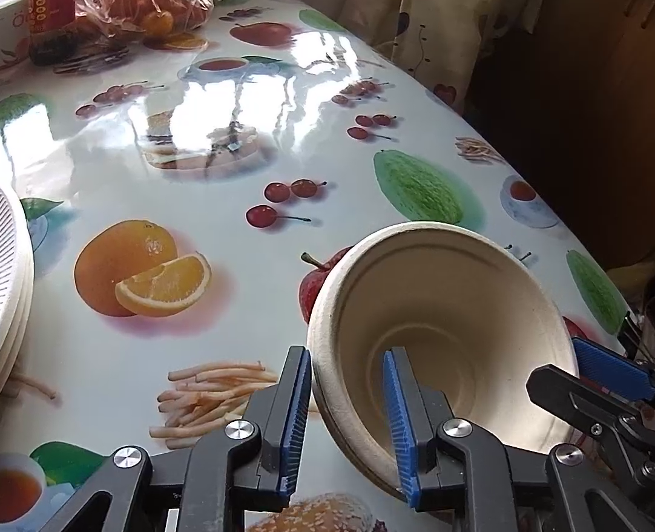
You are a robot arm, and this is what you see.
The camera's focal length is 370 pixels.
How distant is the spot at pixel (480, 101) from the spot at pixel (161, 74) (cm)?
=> 93.8 centimetres
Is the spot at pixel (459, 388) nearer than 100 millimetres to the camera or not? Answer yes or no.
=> No
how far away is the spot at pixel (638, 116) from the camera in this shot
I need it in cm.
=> 61.0 centimetres
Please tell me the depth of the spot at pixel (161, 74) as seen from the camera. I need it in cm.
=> 30.8 centimetres
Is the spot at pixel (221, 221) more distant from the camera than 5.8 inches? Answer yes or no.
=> Yes
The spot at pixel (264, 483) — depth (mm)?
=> 67 millimetres
